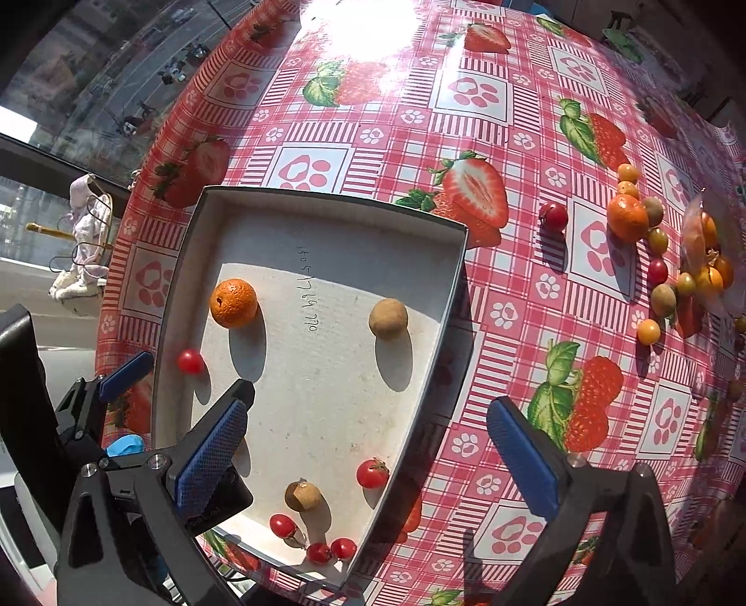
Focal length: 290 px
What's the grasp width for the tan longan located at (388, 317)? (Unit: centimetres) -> 2.4 centimetres
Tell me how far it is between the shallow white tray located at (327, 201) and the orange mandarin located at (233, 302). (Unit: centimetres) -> 9.3 centimetres
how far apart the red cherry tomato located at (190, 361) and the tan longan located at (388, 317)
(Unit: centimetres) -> 16.6 centimetres
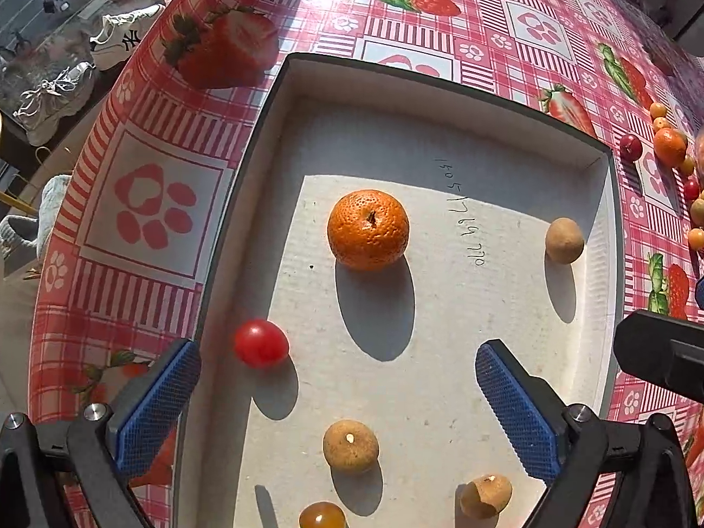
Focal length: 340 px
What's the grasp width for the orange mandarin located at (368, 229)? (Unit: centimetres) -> 3.6 centimetres
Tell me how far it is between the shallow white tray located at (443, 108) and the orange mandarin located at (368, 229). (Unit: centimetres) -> 9.3 centimetres
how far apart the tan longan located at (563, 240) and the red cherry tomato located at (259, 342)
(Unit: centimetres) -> 16.1 centimetres
